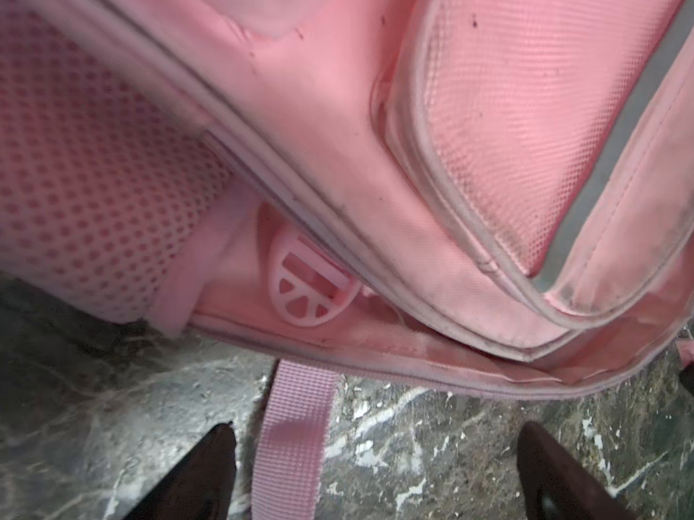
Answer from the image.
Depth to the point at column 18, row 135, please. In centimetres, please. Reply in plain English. Approximately 8.0 cm.
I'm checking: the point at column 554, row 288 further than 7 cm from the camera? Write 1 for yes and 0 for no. 1
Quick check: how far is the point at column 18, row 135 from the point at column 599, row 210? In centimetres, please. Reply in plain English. Around 17.6 cm.
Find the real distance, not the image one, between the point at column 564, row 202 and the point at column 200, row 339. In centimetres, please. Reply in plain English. About 14.3 cm.
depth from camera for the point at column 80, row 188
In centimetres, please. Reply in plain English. 8.4 cm, roughly.
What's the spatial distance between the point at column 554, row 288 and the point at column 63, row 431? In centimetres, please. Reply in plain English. Somewhere around 16.9 cm.
